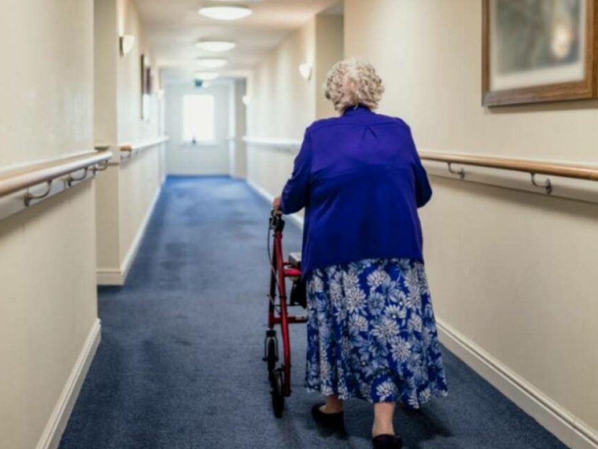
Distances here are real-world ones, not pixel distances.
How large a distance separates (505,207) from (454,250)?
0.77 metres

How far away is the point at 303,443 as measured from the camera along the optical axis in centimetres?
307

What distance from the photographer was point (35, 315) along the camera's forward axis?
271cm

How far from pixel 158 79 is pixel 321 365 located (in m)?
12.7

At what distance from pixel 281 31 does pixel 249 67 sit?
577 cm

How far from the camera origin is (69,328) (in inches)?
136

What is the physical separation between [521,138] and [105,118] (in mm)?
3740

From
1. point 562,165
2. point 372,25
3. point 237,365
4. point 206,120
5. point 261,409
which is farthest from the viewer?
point 206,120

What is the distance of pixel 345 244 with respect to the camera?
9.61 feet

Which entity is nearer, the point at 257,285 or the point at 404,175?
the point at 404,175

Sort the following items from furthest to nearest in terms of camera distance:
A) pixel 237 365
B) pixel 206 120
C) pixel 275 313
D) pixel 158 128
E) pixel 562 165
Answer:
pixel 206 120 → pixel 158 128 → pixel 275 313 → pixel 237 365 → pixel 562 165

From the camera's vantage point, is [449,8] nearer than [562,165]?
No

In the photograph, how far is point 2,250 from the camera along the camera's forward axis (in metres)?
2.25

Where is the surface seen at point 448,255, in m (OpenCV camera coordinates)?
(0.83, 0.17, 4.37)

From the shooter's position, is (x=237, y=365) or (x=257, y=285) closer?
(x=237, y=365)

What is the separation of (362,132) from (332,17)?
248 inches

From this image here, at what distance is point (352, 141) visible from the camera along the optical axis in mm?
2965

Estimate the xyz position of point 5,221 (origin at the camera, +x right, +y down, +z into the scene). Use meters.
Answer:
(-0.84, -0.01, 2.29)

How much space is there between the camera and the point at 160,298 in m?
5.78

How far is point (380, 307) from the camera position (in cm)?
294

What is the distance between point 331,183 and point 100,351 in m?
2.04

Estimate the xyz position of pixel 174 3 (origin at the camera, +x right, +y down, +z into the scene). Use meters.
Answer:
(-1.26, -2.22, 8.01)

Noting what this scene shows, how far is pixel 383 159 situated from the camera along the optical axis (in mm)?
2942
